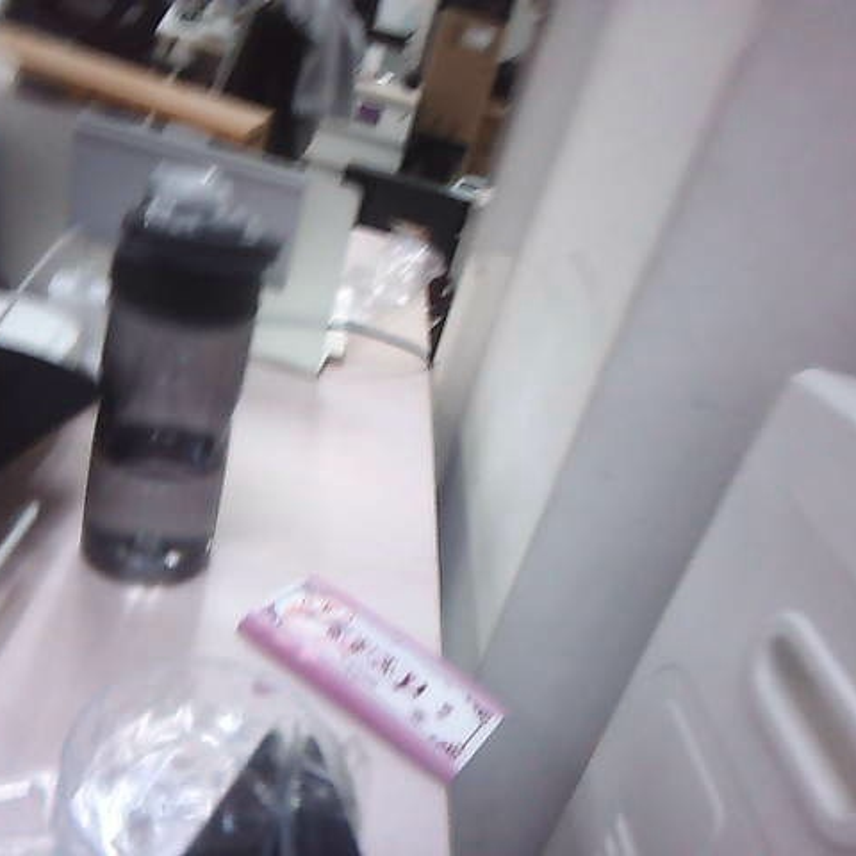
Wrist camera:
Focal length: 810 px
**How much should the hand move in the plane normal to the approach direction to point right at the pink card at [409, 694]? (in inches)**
Move the gripper 1.1 in to the right and 8.5 in down.

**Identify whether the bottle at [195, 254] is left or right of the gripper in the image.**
Looks like left.

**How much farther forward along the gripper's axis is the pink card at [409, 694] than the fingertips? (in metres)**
It's 0.211 m.

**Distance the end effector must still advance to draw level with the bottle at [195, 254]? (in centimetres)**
27.1 cm from the fingertips.

